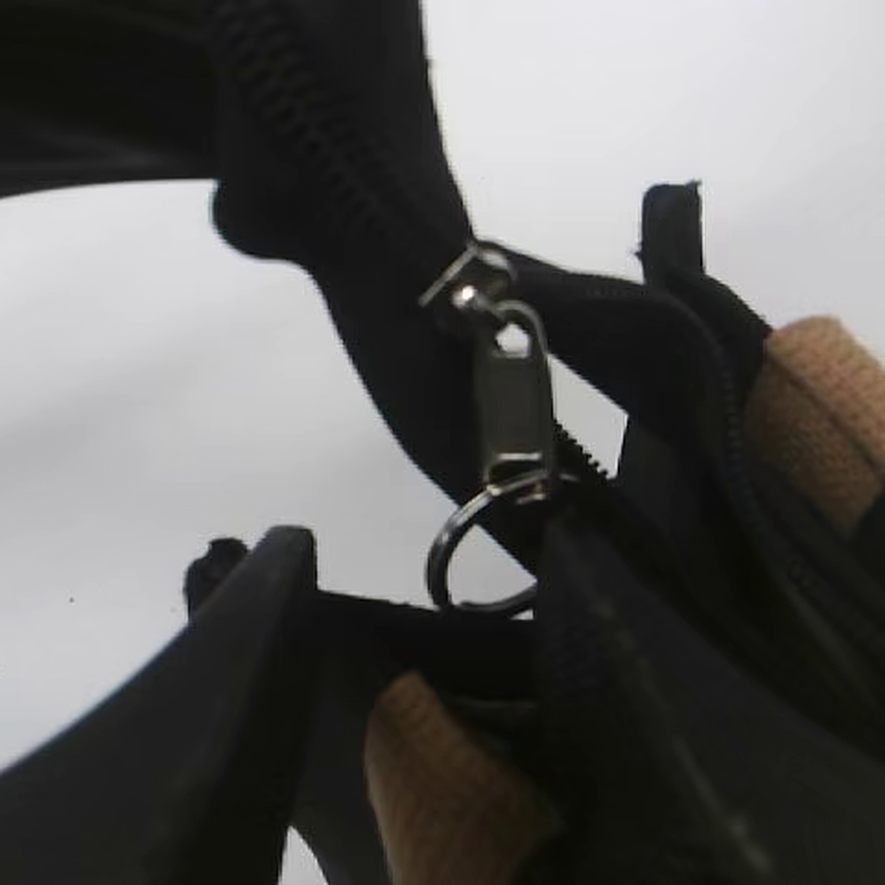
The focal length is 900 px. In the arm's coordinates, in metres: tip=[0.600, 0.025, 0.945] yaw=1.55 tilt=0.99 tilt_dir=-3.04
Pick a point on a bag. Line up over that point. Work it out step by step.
Bag: at (795, 755)
Spot straight below the gripper: (531, 803)
Offset right in the image ≈ 0.035 m
Offset up in the image ≈ -0.028 m (measured parallel to the ground, though from here the point appears above the landing spot)
Image right, in the arm's axes = (cos(yaw), sin(yaw)) = (cos(1.55), sin(1.55)) = (0.021, 1.000)
Image up, in the arm's axes = (-sin(yaw), cos(yaw)) = (-1.000, 0.021)
Move = offset right * image right + offset up * image up = 0.035 * (0.021, 1.000) + (-0.028) * (-1.000, 0.021) = (0.029, 0.034) m
Target = tip + move = (0.600, 0.025) + (0.029, 0.034) = (0.629, 0.059) m
Distance to move = sqrt(0.029^2 + 0.034^2) = 0.045 m
Lined up before the move (within 0.02 m)? 0.045 >= 0.02, so no
